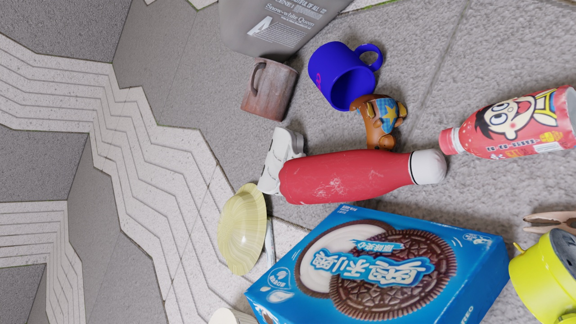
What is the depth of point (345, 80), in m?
0.61
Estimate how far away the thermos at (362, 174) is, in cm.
57.5
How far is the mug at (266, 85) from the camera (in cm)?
79.2
